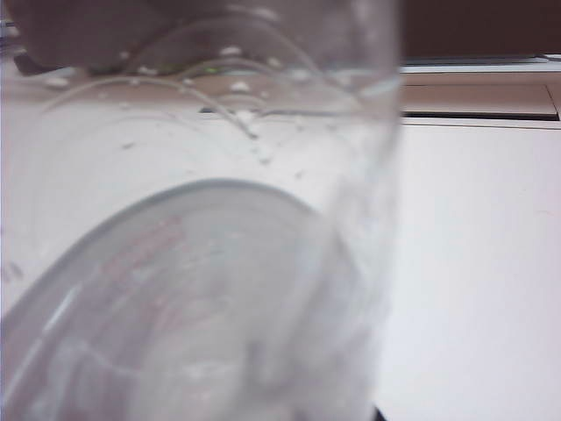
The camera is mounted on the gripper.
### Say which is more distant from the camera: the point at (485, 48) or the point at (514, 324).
The more distant is the point at (485, 48).

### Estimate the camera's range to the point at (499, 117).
Maybe 38.4 centimeters.

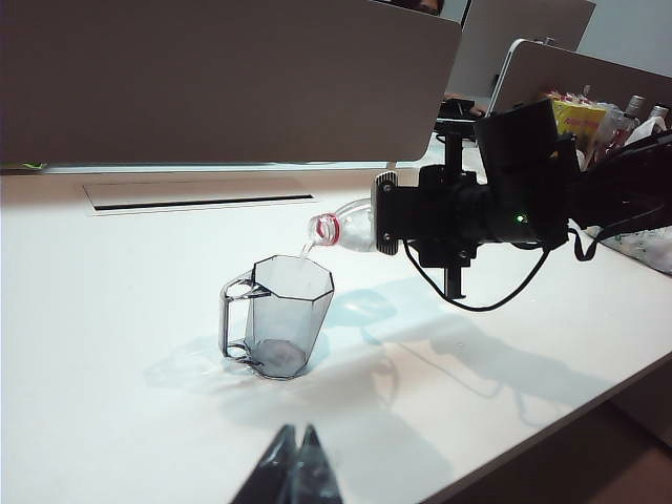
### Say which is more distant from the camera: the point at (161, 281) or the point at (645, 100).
The more distant is the point at (645, 100).

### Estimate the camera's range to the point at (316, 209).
Maybe 87.9 centimeters.

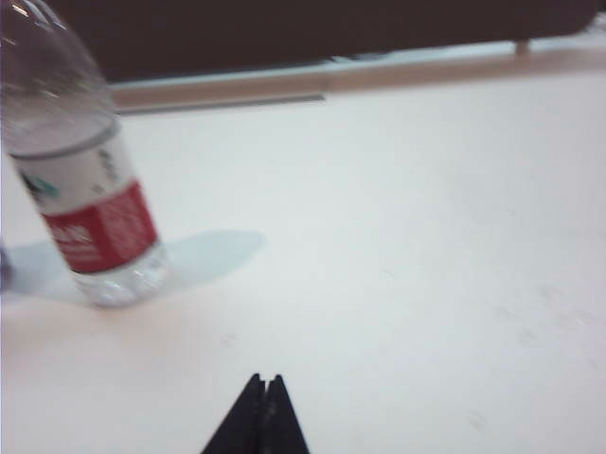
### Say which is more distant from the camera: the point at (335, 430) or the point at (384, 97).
The more distant is the point at (384, 97).

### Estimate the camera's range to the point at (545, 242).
Maybe 32.6 centimeters.

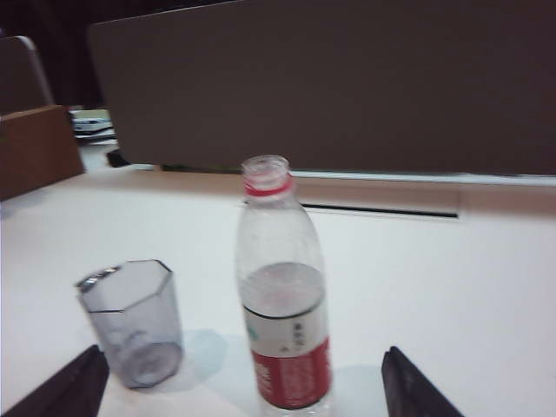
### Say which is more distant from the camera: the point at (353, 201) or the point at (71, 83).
The more distant is the point at (71, 83).

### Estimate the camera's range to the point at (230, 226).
Maybe 67.8 centimeters.

